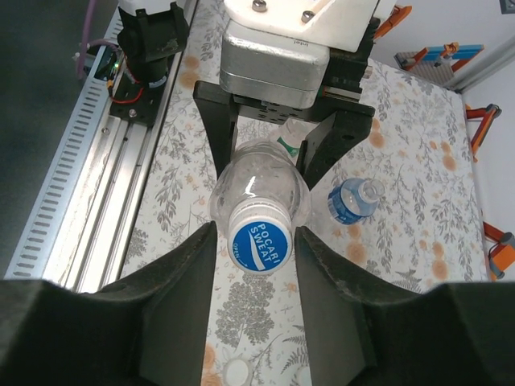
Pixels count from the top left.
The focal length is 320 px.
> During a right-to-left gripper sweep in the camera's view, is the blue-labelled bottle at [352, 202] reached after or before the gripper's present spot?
before
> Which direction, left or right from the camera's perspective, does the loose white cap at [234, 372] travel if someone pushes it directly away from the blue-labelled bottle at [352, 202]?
left
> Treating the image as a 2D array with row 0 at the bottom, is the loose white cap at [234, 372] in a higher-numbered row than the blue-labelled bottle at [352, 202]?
no
